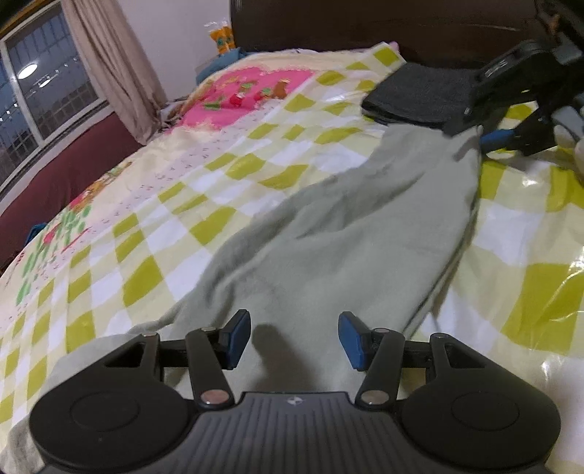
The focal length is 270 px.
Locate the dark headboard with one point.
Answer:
(383, 26)

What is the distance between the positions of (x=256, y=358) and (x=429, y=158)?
0.259m

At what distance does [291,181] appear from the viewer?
0.319 m

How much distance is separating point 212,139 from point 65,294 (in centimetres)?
47.4

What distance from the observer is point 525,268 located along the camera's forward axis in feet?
0.449

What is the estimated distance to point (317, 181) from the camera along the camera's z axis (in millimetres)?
288

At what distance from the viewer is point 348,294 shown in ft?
0.562

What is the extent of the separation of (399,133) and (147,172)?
23.34 inches

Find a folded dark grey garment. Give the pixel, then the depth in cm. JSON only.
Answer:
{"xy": [416, 94], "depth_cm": 33.9}

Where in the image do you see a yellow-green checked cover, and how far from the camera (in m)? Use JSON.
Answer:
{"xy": [175, 203], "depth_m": 0.414}

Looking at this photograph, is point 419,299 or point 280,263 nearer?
point 419,299

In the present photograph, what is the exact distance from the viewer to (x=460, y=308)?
0.486 ft

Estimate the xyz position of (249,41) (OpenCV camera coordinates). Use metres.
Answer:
(-0.228, -1.094, 1.075)

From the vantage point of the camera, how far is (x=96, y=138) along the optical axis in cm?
148.6

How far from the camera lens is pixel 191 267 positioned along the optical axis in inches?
9.95

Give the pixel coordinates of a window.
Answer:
(44,84)

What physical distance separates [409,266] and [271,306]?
0.097 metres

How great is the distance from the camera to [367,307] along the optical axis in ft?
0.521

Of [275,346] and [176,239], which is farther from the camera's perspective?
[176,239]

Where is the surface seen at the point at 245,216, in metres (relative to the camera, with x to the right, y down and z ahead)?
(-0.048, -0.037, 0.269)

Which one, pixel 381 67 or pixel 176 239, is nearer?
pixel 176 239
